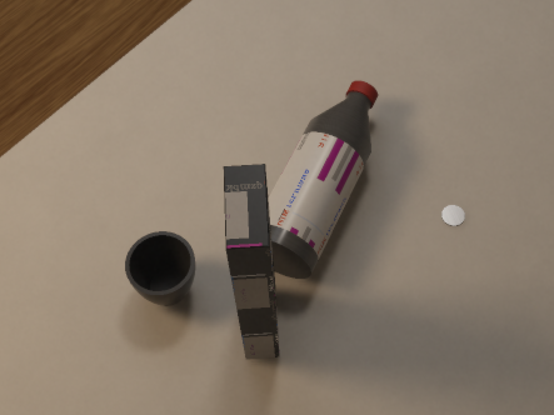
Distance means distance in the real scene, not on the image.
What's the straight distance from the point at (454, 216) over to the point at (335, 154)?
14 cm.
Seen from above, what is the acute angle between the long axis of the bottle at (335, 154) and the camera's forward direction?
29°.
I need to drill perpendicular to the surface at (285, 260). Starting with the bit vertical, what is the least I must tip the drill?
90°.
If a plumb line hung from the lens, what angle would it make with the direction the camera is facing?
28°.
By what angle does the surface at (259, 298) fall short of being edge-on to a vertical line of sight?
0°.
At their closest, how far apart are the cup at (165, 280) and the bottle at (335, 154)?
5 cm.
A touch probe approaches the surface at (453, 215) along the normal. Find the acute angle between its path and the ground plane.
90°.
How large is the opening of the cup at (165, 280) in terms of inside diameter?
5 cm.
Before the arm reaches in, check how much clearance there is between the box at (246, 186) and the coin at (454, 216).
18 cm.
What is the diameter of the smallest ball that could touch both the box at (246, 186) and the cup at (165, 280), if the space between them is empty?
4 cm.
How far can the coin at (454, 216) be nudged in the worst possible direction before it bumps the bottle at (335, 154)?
9 cm.
